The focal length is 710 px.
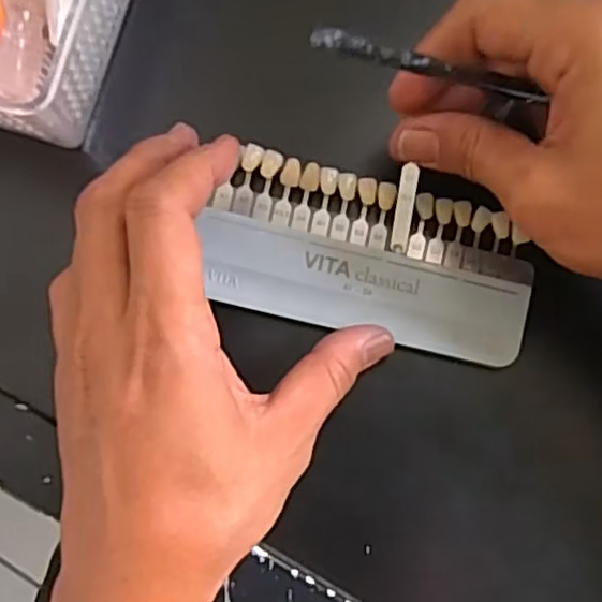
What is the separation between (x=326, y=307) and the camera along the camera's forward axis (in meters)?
0.30

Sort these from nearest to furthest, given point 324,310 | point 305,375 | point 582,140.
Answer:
point 582,140 < point 305,375 < point 324,310

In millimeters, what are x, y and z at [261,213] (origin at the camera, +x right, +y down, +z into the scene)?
(-15, -36, 314)

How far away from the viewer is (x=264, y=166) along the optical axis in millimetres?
314

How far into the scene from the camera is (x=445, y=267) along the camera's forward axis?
1.007 ft

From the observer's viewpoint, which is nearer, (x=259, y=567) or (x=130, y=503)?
(x=130, y=503)

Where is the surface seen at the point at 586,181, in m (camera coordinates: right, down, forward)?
(0.094, -0.039, 0.227)

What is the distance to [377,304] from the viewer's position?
0.30m

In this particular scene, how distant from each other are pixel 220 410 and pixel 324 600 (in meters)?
0.10

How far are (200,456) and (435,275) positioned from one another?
0.422ft

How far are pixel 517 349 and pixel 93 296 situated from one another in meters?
0.17

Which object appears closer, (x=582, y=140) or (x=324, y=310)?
(x=582, y=140)

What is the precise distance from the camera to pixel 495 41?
247 mm

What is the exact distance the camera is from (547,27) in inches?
9.12

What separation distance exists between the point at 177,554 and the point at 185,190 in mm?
120

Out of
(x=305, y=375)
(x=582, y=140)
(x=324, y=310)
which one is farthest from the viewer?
(x=324, y=310)

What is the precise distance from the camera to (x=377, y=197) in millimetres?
311

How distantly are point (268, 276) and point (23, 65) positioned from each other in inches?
4.50

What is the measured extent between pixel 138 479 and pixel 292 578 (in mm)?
88

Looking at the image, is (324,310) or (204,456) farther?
(324,310)

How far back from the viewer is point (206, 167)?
0.26m

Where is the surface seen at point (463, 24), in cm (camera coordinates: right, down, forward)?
(5.7, -9.6, 25.2)

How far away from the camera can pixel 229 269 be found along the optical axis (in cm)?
30.8
